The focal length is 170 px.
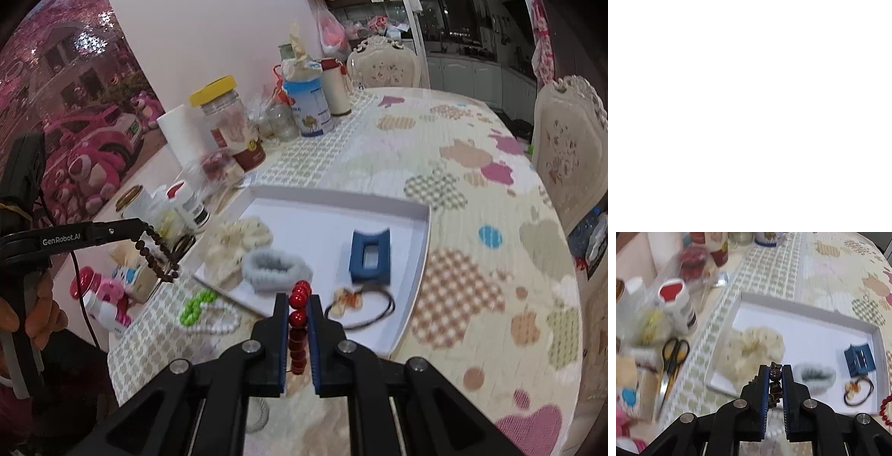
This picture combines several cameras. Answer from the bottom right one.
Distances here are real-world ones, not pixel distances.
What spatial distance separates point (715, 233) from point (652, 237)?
0.160m

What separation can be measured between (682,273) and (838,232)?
2.551 feet

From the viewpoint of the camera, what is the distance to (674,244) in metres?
0.323

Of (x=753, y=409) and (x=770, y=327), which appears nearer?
(x=753, y=409)

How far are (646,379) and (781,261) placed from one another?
464 mm

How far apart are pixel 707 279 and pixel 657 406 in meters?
0.288

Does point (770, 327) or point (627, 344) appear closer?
point (627, 344)

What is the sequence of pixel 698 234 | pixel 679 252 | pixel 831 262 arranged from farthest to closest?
pixel 831 262, pixel 698 234, pixel 679 252

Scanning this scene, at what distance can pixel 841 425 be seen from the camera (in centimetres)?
6.1

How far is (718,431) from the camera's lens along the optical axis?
60 millimetres

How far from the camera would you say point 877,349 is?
0.323m

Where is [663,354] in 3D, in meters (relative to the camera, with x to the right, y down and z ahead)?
(-0.180, 0.025, 0.309)

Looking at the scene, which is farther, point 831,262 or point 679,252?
point 831,262

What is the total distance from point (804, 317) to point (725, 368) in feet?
0.673

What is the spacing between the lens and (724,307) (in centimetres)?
37.5

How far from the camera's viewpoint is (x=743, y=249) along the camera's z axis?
50.4 centimetres

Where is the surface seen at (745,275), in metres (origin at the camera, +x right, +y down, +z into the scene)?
(-0.025, -0.182, 0.433)

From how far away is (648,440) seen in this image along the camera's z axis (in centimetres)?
23.2

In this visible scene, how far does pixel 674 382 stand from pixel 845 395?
315 mm

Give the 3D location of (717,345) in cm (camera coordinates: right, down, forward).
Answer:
(-6.2, 0.3, 29.3)

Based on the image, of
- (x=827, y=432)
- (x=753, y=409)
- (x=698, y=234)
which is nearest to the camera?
(x=827, y=432)

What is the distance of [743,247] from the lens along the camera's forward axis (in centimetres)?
50.9

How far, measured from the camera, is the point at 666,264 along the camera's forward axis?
296 millimetres
